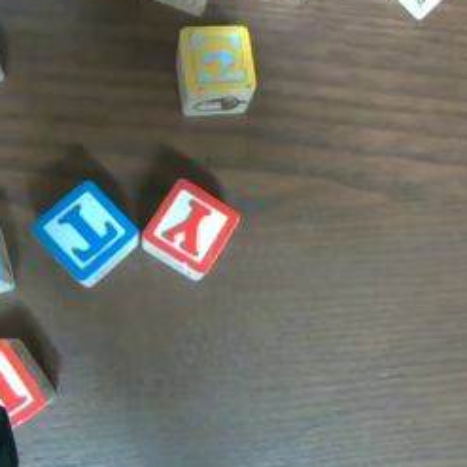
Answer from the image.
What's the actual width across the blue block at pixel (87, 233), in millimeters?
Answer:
around 32 millimetres
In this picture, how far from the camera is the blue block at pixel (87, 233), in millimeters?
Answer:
around 240 millimetres
